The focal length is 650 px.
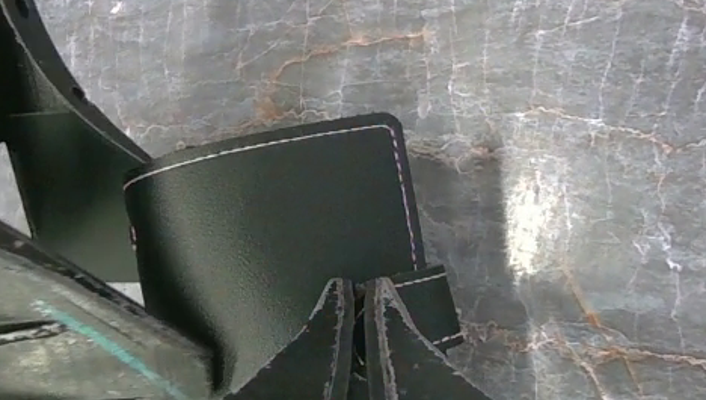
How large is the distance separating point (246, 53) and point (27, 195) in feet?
0.32

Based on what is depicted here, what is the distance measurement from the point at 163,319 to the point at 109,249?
0.05 metres

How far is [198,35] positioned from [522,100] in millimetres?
141

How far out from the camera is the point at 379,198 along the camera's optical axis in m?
0.16

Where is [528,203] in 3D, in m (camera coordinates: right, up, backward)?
(0.051, -0.001, -0.188)

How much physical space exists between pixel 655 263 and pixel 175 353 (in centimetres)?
12.4

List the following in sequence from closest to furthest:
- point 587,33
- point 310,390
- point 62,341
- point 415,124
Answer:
point 310,390
point 62,341
point 587,33
point 415,124

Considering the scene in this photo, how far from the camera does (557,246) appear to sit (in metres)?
0.18

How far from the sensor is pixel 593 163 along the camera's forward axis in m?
0.18

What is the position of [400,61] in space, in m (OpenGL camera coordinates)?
(0.016, 0.046, -0.215)

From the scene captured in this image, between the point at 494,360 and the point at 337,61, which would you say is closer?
the point at 494,360

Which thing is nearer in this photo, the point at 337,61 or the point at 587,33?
the point at 587,33

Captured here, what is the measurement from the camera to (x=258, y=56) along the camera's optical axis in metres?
0.25

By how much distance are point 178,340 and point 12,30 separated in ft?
0.36

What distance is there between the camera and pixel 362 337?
4.79 inches

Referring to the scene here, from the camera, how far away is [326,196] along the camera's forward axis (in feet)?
0.53

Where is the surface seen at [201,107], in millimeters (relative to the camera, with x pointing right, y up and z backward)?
(-60, 37, -263)

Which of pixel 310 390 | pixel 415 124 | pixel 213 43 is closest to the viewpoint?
pixel 310 390

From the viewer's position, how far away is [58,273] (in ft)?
0.48

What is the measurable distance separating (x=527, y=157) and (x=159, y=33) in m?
0.17

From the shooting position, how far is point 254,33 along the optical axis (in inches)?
9.90

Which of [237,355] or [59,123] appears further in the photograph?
[59,123]

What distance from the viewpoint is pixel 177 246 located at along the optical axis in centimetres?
16.1
